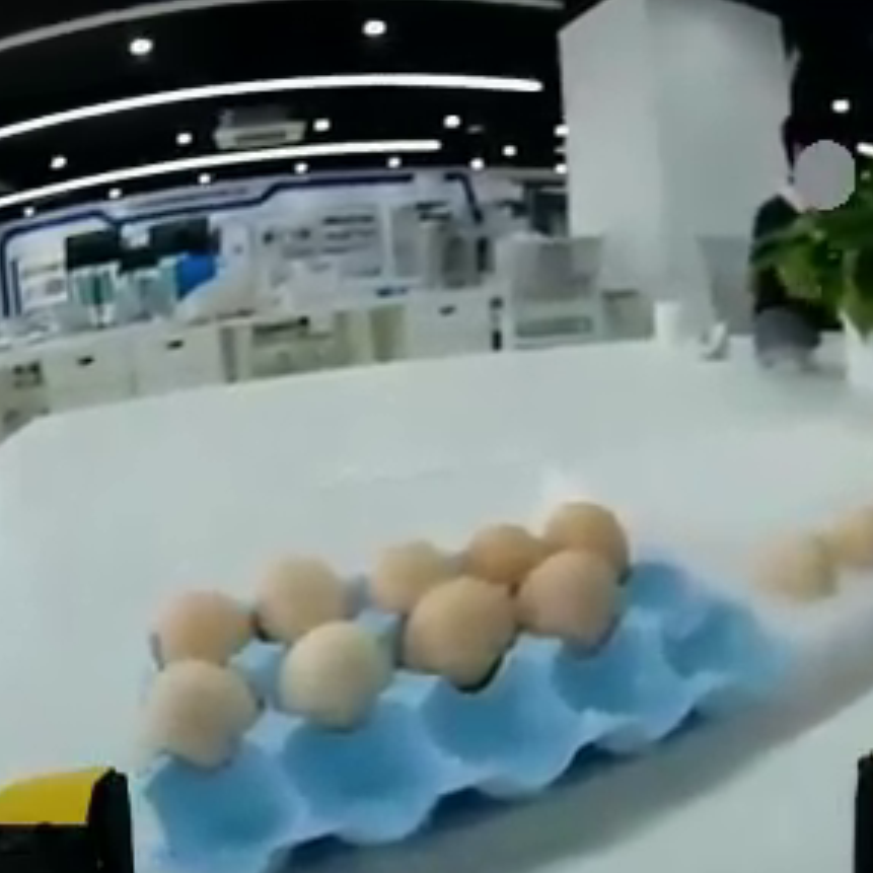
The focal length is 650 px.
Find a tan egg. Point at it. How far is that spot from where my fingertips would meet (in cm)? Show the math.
Where the fingertips would meet: at (467, 719), depth ≈ 12.4 cm
Tan egg: at (460, 631), depth ≈ 22.9 cm
Ahead = object depth − fingertip depth = 22.9 − 12.4 = 10.5 cm
Right of the fingertips ≈ -0.5 cm
Down from the fingertips ≈ 0.8 cm
Distance = √(ahead² + right² + down²) = √(10.5² + (-0.5)² + 0.8²) = 10.5 cm
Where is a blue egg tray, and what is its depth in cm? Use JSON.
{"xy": [682, 655], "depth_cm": 24.4}
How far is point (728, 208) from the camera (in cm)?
332.1
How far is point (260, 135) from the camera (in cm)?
542.6
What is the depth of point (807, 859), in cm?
16.3
